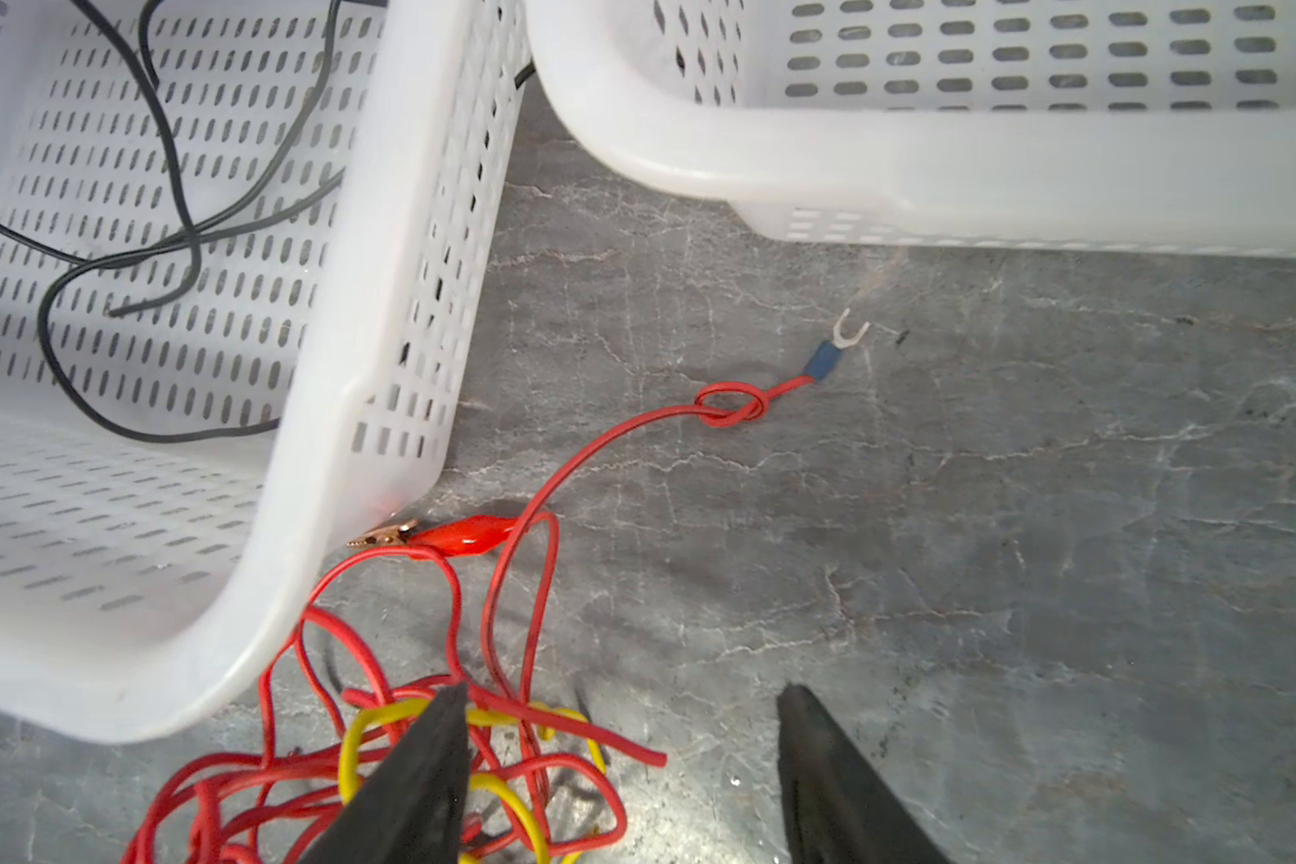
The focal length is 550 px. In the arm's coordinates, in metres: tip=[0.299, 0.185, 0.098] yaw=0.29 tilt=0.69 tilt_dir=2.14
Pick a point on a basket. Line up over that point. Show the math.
Basket: at (69, 573)
Spot straight below the gripper: (675, 625)
Error right in the picture ≈ -0.121 m
Error up in the picture ≈ 0.021 m
Picture right, in the arm's axes = (cos(yaw), sin(yaw)) = (cos(0.29), sin(0.29)) = (0.958, 0.286)
Picture up, in the arm's axes = (-sin(yaw), cos(yaw)) = (-0.286, 0.958)
Move = error right × picture right + error up × picture up = -0.121 × (0.958, 0.286) + 0.021 × (-0.286, 0.958) = (-0.122, -0.014) m
New position = tip + move = (0.299, 0.185) + (-0.122, -0.014) = (0.177, 0.171) m
Distance to move = √((-0.122)² + (-0.014)²) = 0.123 m
Lined up already (within 0.02 m)? 0.123 ≥ 0.02, so no
